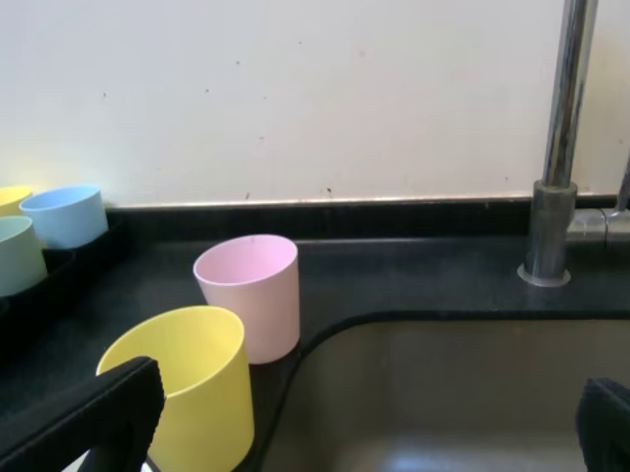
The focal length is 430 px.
Which vertical direction in the frame gets the tap over to the yellow cup @ (189,338)? -> down
gripper too close to the tap. which way should it move sideways, left or right? -> left
To end up at the pink cup @ (247,268), should the tap be nudged left or right? -> left
The gripper should line up with the yellow cup @ (189,338); which way should it move sideways? -> left
After the gripper moves 6 cm in its pointing direction, are the fingertips short of the point level with the yellow cup @ (189,338)? Write 1 for yes and 0 for no. -> 1
